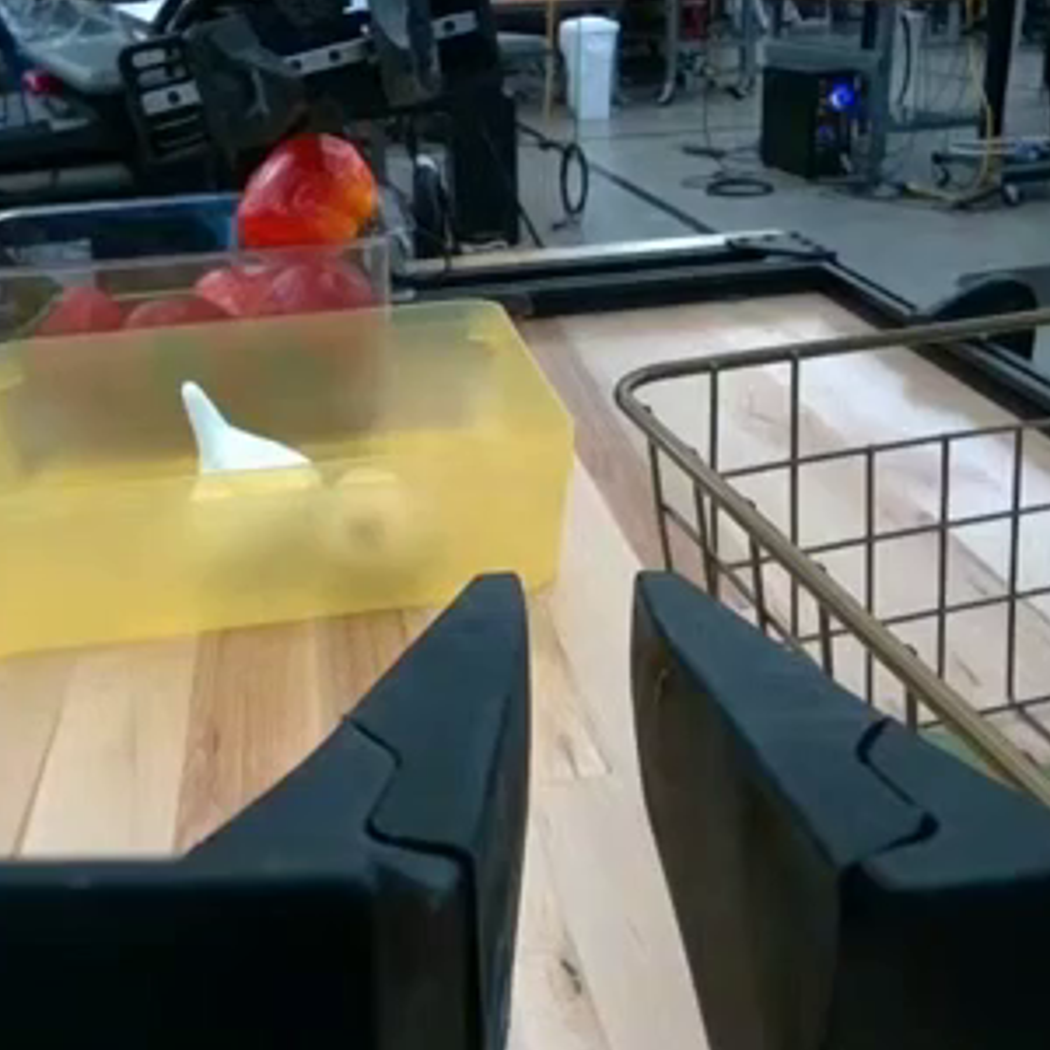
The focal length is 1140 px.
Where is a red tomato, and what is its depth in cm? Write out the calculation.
Location: (309, 187)
Endpoints: (246, 190), (372, 190)
Size in the image = 372 - 246 = 126 px
True size ~ 6.7 cm
Depth = focal length * true size / size in the image = 1140 * 6.7 / 126 = 60.6 cm
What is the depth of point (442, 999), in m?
0.052
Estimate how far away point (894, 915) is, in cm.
5.4
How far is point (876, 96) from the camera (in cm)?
429.1
